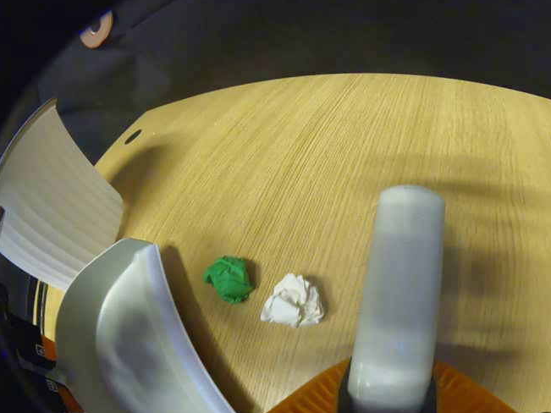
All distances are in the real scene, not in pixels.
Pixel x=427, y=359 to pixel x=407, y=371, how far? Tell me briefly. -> Just about 1.0cm.
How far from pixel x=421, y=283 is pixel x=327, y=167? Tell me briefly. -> They're about 15.9cm apart.
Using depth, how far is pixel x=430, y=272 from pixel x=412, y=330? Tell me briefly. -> About 2.8cm.
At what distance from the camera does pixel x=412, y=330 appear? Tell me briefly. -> Around 8.5cm.
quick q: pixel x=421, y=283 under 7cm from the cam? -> nope
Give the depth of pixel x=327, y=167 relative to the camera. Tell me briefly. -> Approximately 23.4cm.
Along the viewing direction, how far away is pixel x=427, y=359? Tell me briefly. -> Pixel x=427, y=359 sits about 7.9cm away.
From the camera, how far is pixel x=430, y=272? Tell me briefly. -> 9.4cm or so.
